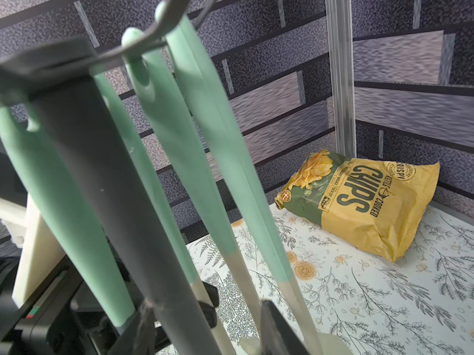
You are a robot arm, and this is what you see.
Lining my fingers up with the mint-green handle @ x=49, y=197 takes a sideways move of 5.3 cm left.
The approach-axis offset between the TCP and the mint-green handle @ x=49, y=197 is 0.7 cm.
